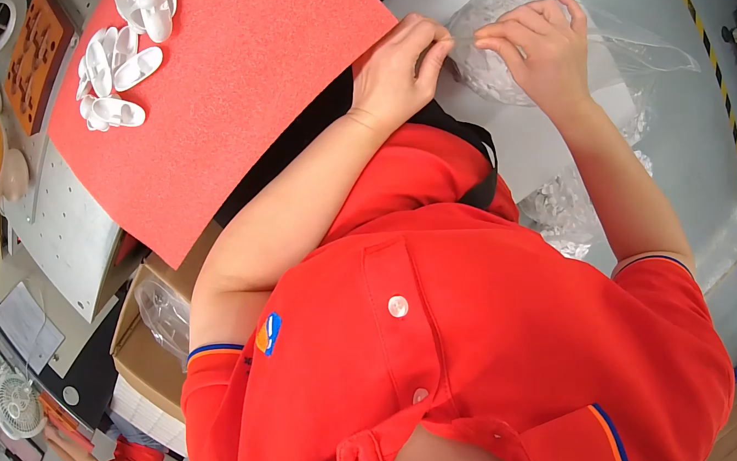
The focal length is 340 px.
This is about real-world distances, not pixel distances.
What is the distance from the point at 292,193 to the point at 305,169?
0.080 feet

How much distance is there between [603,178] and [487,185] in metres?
0.123

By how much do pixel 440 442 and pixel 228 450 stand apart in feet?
0.401

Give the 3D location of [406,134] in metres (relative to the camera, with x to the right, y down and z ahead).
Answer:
(0.037, -0.097, 0.335)

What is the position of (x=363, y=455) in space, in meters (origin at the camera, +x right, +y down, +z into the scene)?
(-0.006, 0.107, 0.136)

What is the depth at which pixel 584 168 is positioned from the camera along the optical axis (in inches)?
10.83

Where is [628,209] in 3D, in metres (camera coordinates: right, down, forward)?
(0.248, -0.021, 0.256)

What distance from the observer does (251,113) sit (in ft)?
0.864

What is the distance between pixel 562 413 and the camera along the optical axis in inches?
5.11

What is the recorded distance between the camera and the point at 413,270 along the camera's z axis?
0.601 ft

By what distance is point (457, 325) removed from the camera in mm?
165

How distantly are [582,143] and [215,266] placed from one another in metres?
0.349

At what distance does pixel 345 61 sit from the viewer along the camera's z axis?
248 millimetres

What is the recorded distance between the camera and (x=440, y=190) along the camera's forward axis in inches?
12.48

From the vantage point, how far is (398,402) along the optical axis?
0.536ft

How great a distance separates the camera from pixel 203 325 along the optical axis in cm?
25.2

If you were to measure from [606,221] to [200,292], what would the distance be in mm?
396
